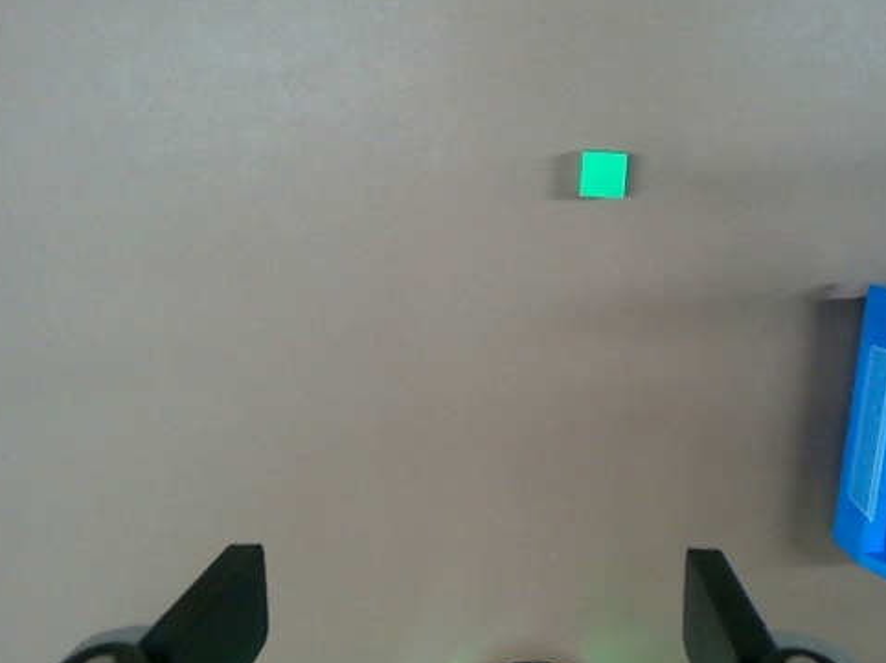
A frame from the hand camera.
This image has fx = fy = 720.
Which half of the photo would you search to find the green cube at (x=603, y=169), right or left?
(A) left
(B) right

B

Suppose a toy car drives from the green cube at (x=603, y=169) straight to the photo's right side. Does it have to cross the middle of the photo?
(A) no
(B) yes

A

